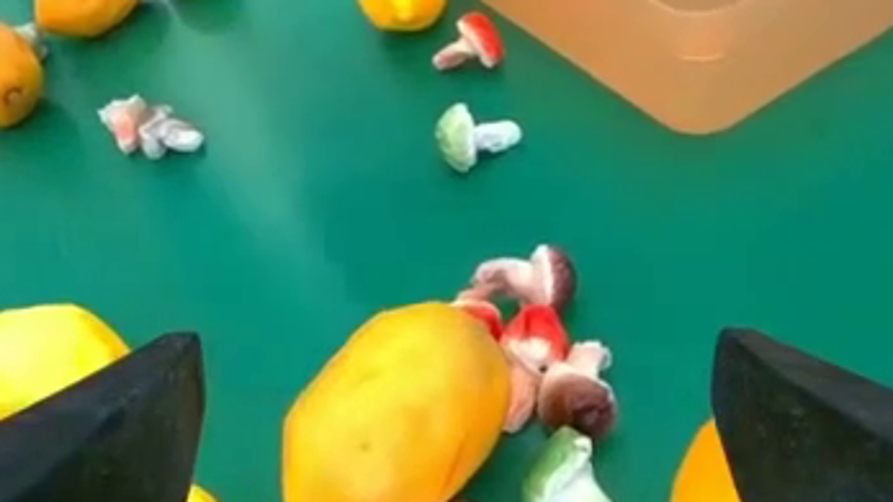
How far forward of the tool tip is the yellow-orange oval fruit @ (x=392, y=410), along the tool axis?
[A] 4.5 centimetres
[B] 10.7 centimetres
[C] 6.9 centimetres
B

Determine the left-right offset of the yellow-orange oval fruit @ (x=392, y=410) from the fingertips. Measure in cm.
0.9 centimetres to the left

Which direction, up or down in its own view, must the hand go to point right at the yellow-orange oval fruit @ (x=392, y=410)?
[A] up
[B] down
B

